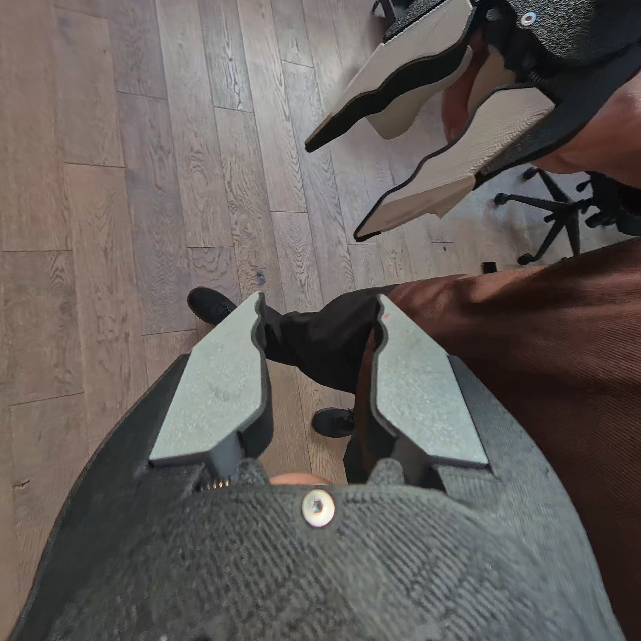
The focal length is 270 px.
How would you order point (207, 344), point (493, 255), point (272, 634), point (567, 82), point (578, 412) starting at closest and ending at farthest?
point (272, 634)
point (207, 344)
point (567, 82)
point (578, 412)
point (493, 255)

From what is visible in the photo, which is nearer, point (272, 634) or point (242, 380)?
point (272, 634)

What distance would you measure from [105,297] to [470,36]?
1059 millimetres

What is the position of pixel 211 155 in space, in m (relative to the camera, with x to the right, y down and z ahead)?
(-0.431, -0.650, 1.059)

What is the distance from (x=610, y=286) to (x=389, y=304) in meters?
0.155

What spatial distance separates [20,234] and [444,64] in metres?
1.187

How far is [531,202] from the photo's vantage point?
1544 millimetres

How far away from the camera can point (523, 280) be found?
0.217 m

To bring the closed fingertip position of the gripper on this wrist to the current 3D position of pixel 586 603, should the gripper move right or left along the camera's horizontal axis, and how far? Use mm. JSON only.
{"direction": "right", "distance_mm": 42}

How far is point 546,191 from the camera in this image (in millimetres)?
1781

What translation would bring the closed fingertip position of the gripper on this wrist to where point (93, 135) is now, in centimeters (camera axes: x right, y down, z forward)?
(-77.7, -61.9, 76.9)

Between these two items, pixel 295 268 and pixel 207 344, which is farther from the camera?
pixel 295 268

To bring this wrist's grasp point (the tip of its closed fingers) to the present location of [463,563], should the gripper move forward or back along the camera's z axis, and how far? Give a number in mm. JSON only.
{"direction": "back", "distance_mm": 109}

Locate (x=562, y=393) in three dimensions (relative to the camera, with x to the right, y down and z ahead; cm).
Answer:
(14.4, 4.3, 16.0)

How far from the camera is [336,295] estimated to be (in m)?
1.164

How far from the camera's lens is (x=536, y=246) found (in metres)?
1.713

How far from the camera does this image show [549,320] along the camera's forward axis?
18.1 centimetres

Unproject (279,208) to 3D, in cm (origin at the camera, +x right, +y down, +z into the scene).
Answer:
(-17.3, -46.9, 112.8)

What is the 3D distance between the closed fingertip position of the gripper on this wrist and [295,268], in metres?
0.990

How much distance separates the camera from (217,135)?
3.550 ft

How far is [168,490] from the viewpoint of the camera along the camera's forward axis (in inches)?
2.20

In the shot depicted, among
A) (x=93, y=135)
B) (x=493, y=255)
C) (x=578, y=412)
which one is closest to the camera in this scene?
(x=578, y=412)

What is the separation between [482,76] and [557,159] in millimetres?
73

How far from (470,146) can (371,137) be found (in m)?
1.513

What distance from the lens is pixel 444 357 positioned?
91 mm

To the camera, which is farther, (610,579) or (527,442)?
(610,579)

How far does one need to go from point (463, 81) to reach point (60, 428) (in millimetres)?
1135
